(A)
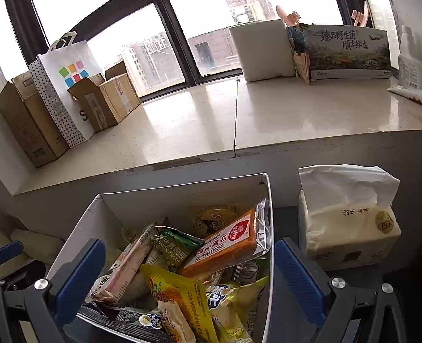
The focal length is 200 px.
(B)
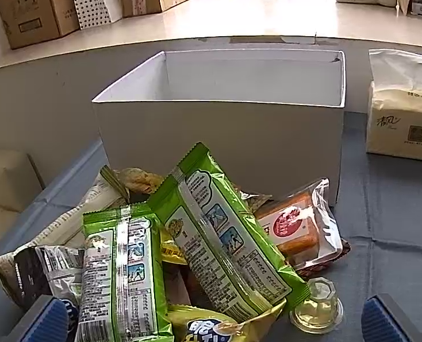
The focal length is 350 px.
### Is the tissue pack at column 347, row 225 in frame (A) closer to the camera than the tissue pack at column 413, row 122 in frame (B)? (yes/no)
yes

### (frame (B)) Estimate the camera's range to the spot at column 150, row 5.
88.8 cm

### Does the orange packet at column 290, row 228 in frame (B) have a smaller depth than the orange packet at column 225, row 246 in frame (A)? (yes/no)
no

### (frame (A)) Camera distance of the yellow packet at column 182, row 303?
17.2 cm

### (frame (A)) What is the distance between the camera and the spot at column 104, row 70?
76.7 cm

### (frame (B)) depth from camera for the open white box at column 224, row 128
36.4 cm

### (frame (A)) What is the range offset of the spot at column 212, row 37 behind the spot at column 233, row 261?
47.1 cm

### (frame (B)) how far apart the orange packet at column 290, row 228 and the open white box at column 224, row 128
13.8 cm

